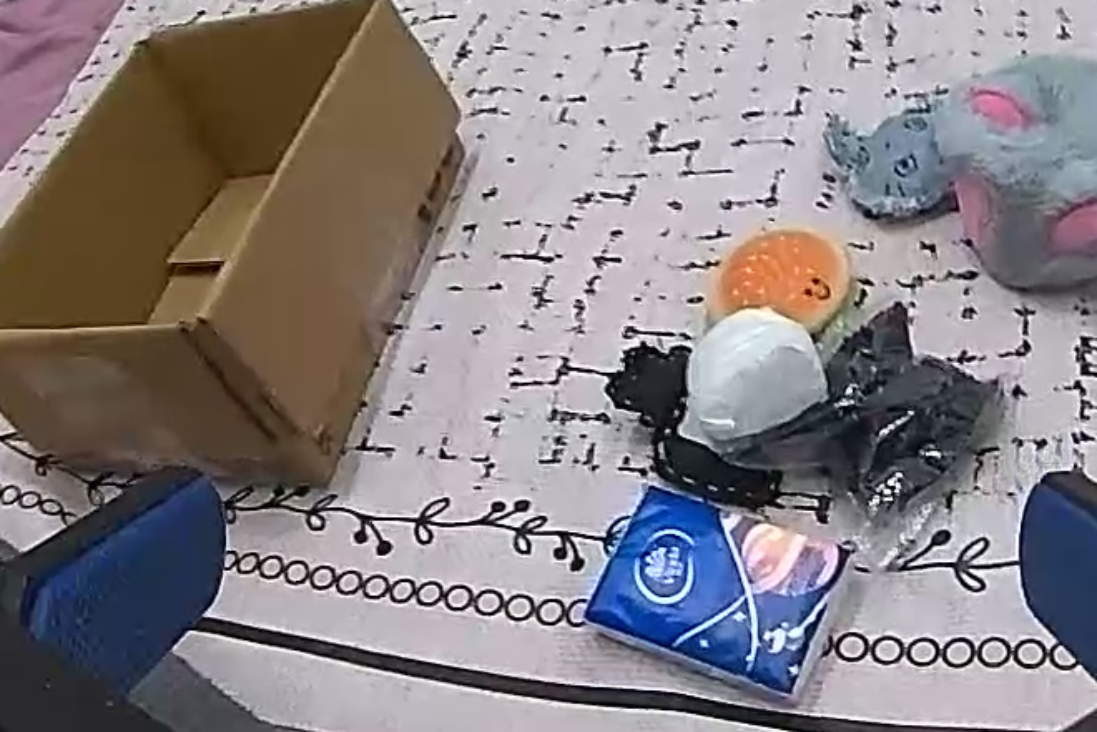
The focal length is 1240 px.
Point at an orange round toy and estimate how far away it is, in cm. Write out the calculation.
Pixel: (790, 272)
Endpoints: (719, 269), (852, 284)
Size in the image = sqrt((852 - 719)**2 + (284 - 269)**2) = 134 px
Real size ~ 5.0 cm
Distance from the camera = focal length * real size / size in the image = 1240 * 5.0 / 134 = 46.3 cm
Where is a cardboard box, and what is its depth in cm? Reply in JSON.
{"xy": [180, 361], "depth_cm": 41.4}
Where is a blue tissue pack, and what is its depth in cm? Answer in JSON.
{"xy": [733, 594], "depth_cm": 37.1}
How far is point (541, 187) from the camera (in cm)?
57.0
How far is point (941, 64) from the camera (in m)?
0.568
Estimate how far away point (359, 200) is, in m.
0.499
